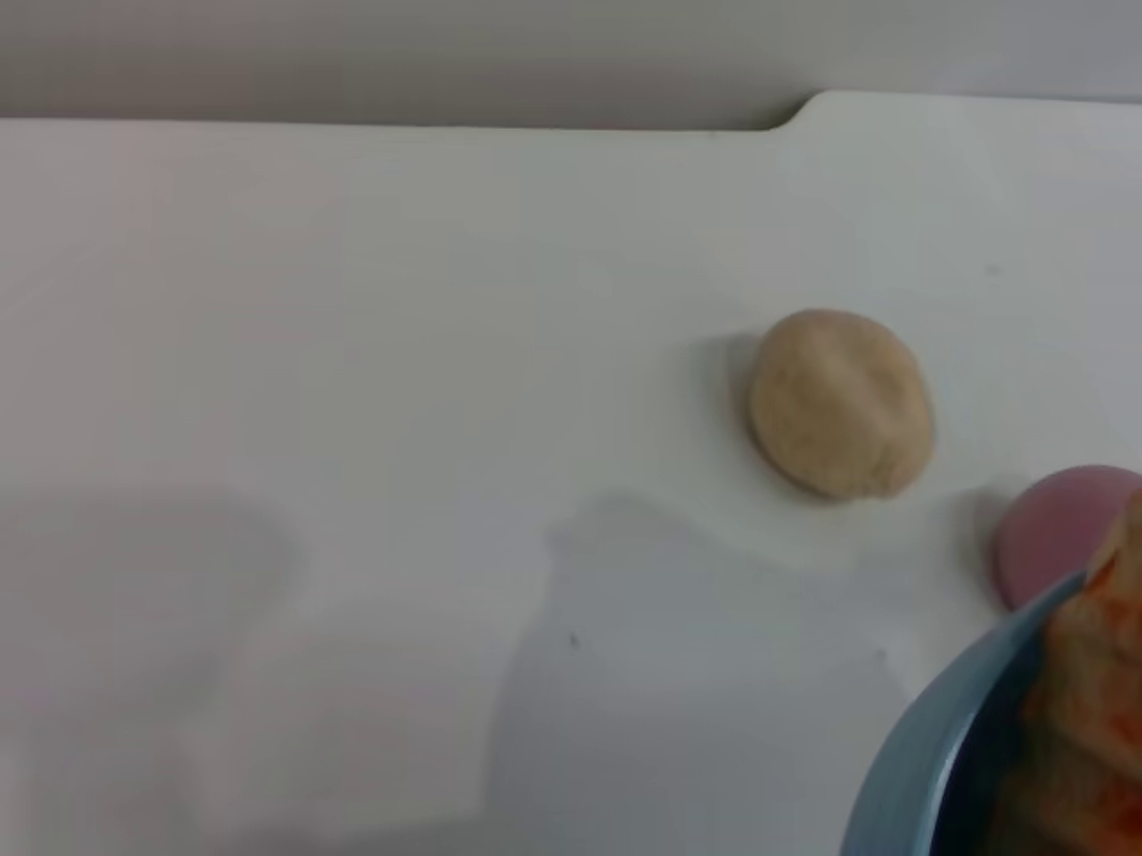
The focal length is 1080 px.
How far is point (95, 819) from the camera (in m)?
0.228
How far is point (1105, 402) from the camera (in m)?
0.470
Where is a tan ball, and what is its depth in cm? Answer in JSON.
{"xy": [841, 403], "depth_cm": 34.2}
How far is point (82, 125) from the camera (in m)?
0.313
